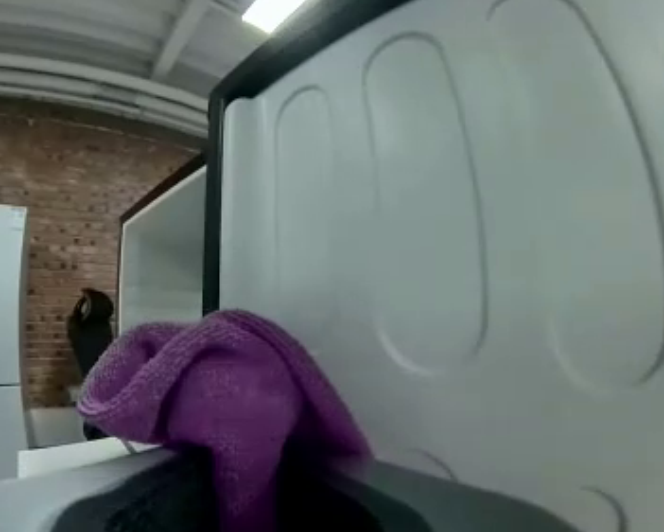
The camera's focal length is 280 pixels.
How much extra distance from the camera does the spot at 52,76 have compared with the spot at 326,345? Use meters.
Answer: About 0.887 metres
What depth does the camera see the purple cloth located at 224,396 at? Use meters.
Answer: About 0.075 metres
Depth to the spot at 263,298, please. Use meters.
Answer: About 0.151 metres
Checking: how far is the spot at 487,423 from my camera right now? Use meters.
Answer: About 0.089 metres
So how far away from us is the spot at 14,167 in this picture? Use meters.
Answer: About 1.022 metres
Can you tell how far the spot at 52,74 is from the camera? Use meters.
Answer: About 1.009 metres
